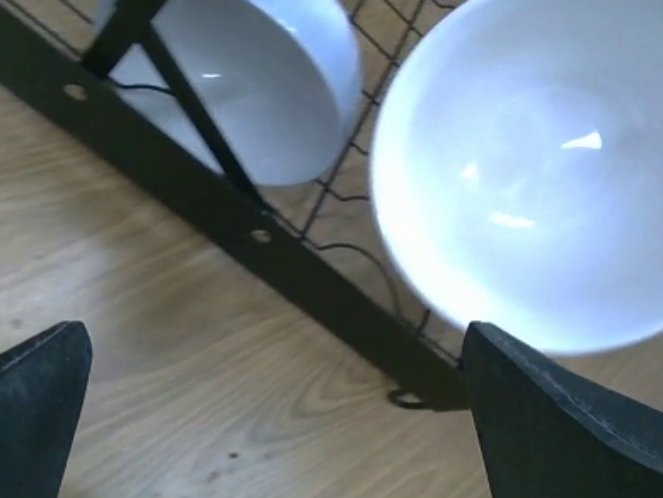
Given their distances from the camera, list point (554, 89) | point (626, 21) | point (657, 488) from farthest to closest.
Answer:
1. point (554, 89)
2. point (626, 21)
3. point (657, 488)

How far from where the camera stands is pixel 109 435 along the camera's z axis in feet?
0.954

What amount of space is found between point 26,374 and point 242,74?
7.47 inches

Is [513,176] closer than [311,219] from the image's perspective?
Yes

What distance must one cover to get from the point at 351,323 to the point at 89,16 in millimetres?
202

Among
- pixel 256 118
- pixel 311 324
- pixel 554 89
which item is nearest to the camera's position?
pixel 554 89

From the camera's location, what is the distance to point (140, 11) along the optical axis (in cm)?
21.7

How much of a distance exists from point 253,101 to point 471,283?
13.1cm

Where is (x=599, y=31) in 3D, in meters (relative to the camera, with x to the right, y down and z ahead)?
(0.078, -0.064, 0.198)

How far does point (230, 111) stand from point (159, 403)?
0.139m

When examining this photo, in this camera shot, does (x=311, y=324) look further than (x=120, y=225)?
Yes

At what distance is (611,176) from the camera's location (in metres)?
0.218

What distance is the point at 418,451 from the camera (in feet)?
1.275

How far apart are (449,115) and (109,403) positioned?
0.194 metres

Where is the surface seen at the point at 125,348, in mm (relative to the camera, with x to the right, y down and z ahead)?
(-95, 46, 304)

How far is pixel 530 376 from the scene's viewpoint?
110 millimetres

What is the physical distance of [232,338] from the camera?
337 mm

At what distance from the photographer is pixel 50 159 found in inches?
11.96

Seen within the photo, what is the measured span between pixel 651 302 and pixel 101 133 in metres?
0.214

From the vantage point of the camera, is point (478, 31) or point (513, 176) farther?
point (513, 176)

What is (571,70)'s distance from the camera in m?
0.210

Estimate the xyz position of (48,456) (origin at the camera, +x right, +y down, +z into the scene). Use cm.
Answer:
(-5.5, 4.0, 12.5)

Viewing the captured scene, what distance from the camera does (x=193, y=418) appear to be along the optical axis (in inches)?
12.39
